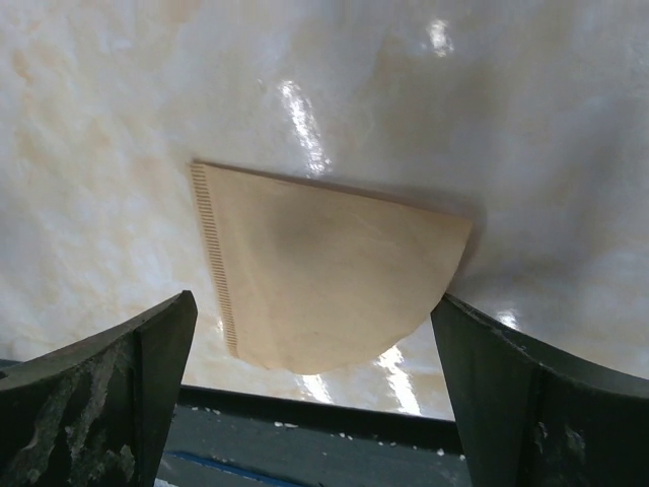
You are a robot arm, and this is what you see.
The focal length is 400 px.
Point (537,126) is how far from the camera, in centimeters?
10.7 cm
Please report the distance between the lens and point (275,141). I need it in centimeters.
14.6 cm
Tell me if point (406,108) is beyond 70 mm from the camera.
yes
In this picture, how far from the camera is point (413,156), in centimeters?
12.6 cm
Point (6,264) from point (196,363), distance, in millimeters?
189 mm
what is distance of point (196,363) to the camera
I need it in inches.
10.1 in
